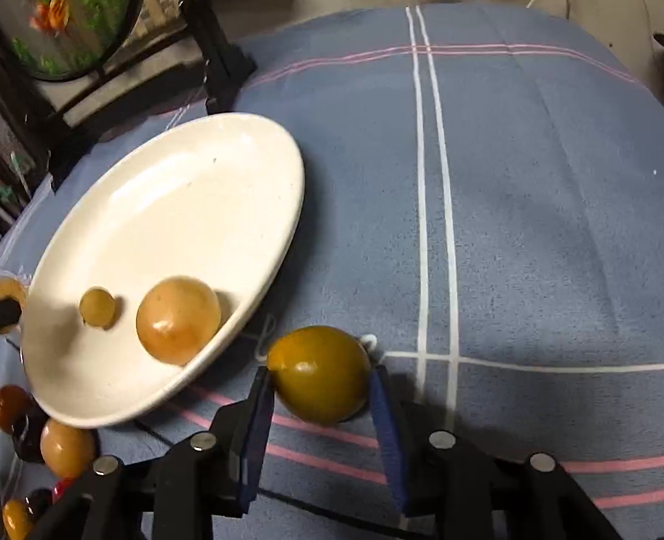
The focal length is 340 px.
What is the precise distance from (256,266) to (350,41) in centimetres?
30.2

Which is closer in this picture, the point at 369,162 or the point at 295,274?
the point at 295,274

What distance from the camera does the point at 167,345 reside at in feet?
0.471

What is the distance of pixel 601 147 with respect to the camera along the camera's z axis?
0.154m

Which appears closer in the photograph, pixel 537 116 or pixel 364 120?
pixel 537 116

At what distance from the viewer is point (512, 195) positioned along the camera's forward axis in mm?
157

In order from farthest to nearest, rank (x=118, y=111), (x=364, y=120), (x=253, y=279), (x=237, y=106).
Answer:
(x=118, y=111) → (x=237, y=106) → (x=364, y=120) → (x=253, y=279)

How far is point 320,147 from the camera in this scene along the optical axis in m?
0.227

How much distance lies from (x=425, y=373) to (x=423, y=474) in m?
0.065

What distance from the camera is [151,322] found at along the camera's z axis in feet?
0.479

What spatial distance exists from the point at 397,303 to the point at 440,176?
0.260 ft

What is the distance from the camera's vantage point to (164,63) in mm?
950

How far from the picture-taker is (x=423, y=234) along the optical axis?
0.163m

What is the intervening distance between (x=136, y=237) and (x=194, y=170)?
0.245 feet

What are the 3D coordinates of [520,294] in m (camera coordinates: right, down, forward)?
(0.081, 0.009, 0.130)

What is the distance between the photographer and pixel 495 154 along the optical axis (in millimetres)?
175

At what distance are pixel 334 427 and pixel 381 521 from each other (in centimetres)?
4.4

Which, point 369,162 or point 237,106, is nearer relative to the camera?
point 369,162

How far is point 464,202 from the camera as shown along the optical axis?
0.539 feet

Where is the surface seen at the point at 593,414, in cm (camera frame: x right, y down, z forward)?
(10.0, 5.3, 9.2)

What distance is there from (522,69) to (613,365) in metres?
0.238

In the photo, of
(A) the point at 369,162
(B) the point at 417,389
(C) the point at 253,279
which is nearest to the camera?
(B) the point at 417,389

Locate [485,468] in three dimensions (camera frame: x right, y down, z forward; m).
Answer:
(0.034, 0.043, 0.060)
